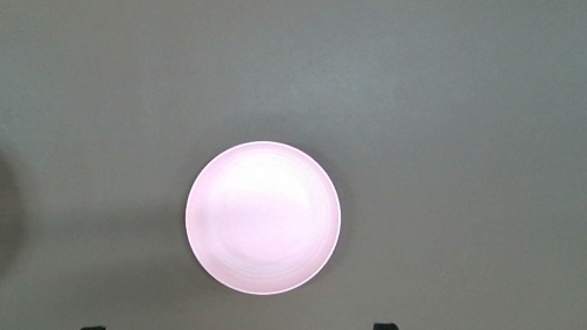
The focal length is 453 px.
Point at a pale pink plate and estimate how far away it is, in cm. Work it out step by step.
Location: (264, 216)
Opposite edges: (184, 217), (341, 217)
Apparent size = 341 - 184 = 157 px
Physical size ≈ 20.0 cm
Depth = focal length × physical size / apparent size = 453 × 20.0 / 157 = 57.7 cm
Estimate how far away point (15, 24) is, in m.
0.58
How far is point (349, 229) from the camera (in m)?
0.60
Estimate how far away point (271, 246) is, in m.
0.59
